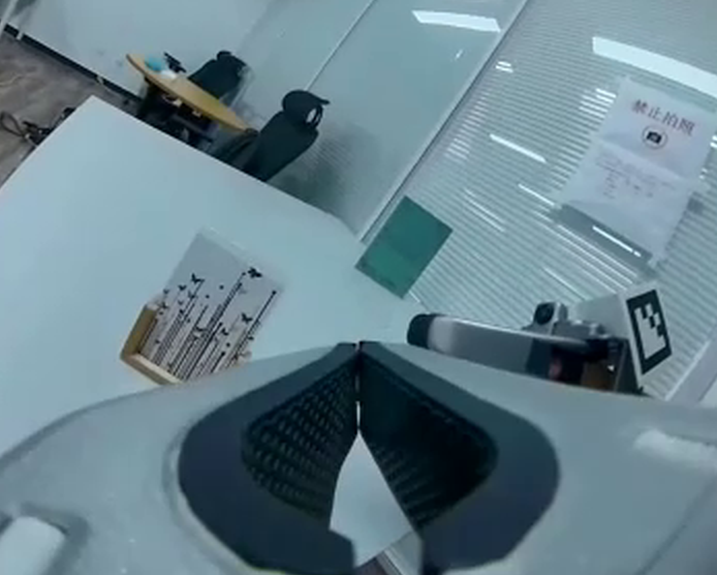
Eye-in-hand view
1. Let me know the depth of the card @ (217, 296). In millimetres, please. Answer in JSON.
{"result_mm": 270}
2. What's the depth to pixel (242, 381), in millimetres? Answer in JSON.
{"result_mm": 84}
3. Tell me how far it is between pixel (482, 389) and pixel (215, 112). In millimetres, please. Answer in JSON.
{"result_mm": 2237}
4. Estimate the camera's range to pixel (375, 383). In millimetres, please. Answer in JSON.
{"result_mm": 103}
5. What depth would a depth sensor at the camera report for pixel (224, 5), in millimetres? Answer in JSON.
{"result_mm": 2696}
6. Compute the norm of the vector from pixel (224, 5) to the card @ (217, 296). In millimetres, please. Answer in JSON.
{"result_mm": 4517}
7. I need to know if pixel (174, 243) is closer than 200 mm to the camera. Answer in JSON.
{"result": false}
